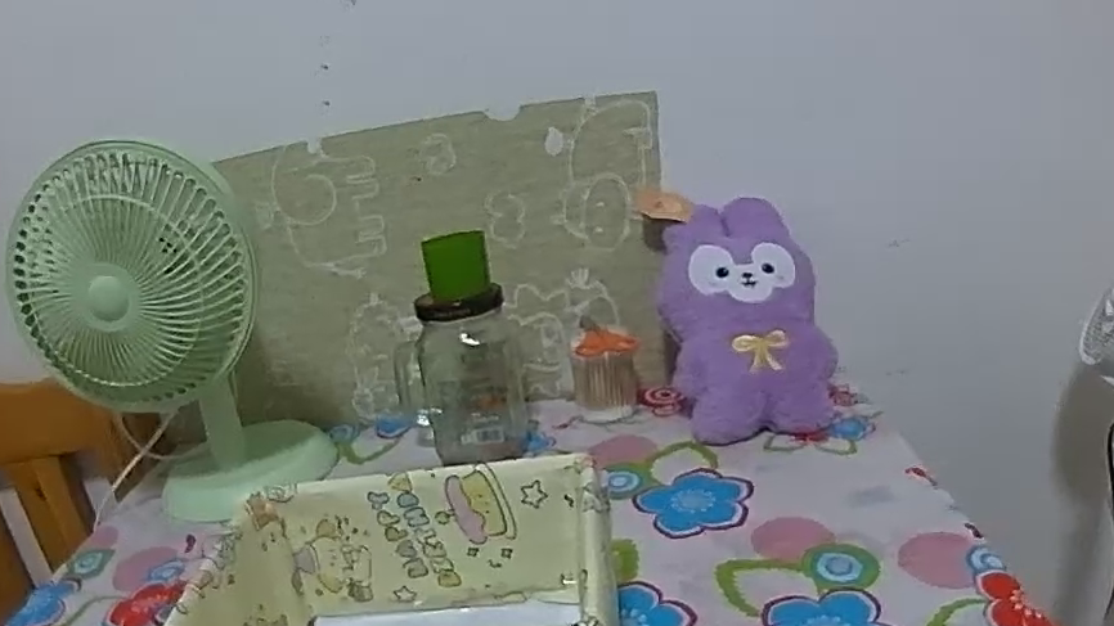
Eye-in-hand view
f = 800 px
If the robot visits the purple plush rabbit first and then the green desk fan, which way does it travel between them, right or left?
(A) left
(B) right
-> (A) left
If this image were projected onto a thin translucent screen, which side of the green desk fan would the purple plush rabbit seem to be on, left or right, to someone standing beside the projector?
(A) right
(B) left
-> (A) right
